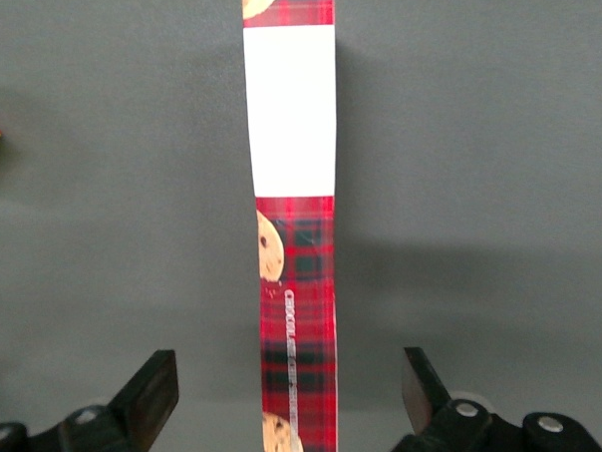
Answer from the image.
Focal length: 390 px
**Question:** Move the jaws to point at the red box at (291, 281): how far each way in inches? No need to be exact.
**Answer:** right: 0, up: 1

**Question:** Looking at this photo, what's the depth of the red box at (291, 281) in inches? No need to be exact. Digits only.
**Answer:** 7

